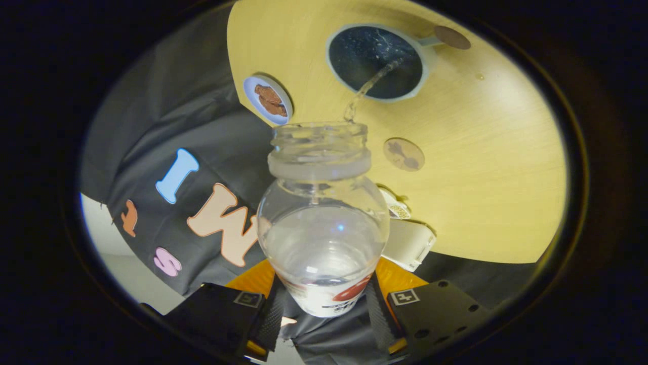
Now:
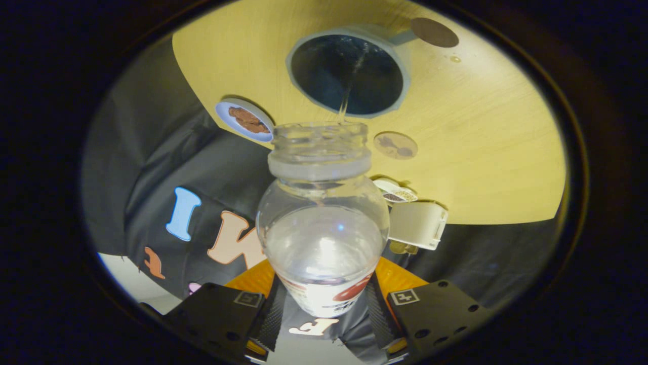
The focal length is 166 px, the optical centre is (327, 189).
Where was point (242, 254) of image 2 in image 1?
[221, 230]
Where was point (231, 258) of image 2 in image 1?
[209, 232]
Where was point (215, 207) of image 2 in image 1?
[210, 177]
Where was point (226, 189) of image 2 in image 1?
[226, 163]
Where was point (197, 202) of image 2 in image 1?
[195, 167]
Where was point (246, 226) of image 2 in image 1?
[234, 203]
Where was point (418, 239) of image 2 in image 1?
[401, 257]
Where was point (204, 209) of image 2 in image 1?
[199, 176]
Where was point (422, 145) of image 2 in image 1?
[430, 159]
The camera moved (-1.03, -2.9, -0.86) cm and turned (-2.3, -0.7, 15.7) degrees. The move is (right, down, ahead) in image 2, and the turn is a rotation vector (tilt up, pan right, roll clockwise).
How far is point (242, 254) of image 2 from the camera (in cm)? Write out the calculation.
Same point in image 1: (221, 230)
Lens distortion: too large to triangulate
Depth by eye ≈ 59.1 cm
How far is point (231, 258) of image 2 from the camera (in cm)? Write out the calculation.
Same point in image 1: (209, 232)
Lens distortion: too large to triangulate
Depth by eye ≈ 57.8 cm
